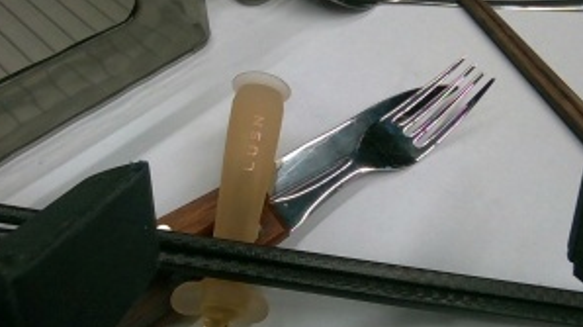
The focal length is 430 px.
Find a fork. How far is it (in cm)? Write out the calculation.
Position in the image: (402, 138)
Edge pixels: (372, 125), (402, 166)
Apparent span = √((402 − 372)² + (166 − 125)²) = 51 px
Real span ≈ 2.2 cm
Depth = focal length × real span ÷ apparent span = 430 × 2.2 ÷ 51 = 18.5 cm
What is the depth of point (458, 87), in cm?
20.4
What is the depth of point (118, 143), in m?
0.169
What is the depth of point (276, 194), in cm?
15.5
